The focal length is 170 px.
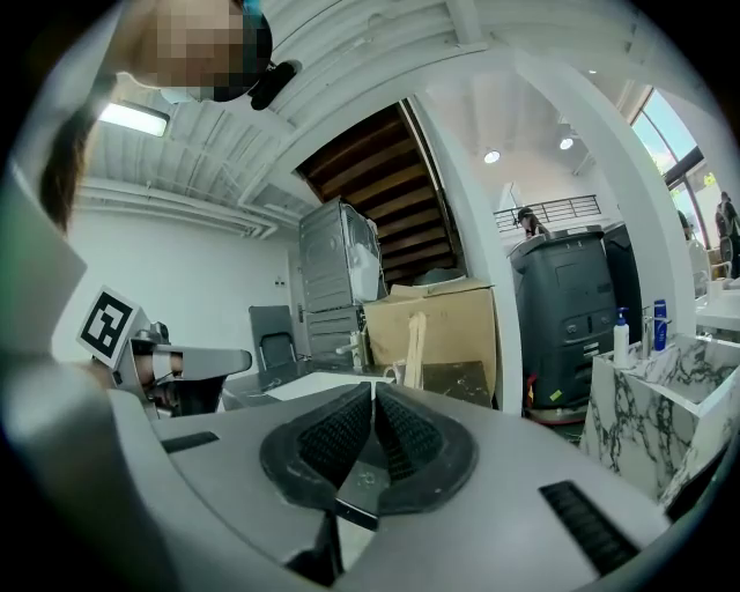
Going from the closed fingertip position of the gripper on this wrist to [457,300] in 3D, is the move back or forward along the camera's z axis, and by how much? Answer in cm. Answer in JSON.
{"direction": "forward", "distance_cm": 46.2}

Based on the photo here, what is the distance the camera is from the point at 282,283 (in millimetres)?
2806

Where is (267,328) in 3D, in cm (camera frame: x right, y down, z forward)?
(-145.7, 44.9, 224.0)

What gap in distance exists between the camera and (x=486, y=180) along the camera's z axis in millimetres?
4429

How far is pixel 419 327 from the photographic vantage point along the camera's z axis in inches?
17.55

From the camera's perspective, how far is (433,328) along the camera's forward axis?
2.045ft

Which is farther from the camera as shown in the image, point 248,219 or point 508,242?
point 508,242

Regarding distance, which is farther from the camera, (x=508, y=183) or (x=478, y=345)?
(x=508, y=183)

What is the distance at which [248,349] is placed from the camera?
6.883 feet

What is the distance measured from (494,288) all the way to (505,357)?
12.64 inches

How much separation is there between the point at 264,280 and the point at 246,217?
0.989 m

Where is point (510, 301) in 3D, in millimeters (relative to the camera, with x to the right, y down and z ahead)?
(619, 18, 662)

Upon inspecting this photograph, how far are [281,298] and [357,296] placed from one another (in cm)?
208.5

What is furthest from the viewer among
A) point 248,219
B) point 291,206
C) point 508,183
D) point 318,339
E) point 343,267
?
point 508,183

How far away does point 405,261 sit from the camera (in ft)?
8.470

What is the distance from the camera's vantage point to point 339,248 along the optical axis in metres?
1.208

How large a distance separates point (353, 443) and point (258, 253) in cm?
314.0

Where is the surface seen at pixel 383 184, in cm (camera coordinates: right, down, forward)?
(13.2, -124.9, 174.6)

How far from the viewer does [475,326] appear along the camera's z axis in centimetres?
55.3

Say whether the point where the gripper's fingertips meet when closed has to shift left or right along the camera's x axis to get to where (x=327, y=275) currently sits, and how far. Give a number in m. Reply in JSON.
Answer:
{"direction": "left", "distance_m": 0.311}

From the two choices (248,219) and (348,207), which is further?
(248,219)

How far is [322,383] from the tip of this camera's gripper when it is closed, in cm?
67.1

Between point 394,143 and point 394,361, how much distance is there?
6.383ft

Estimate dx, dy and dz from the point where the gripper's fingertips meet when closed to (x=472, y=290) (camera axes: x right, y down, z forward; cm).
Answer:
(34.7, -7.4, 43.8)

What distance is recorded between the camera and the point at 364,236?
1428 millimetres

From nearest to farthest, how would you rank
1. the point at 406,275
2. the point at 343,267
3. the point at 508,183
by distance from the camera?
the point at 343,267 < the point at 406,275 < the point at 508,183

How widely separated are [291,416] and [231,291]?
2805mm
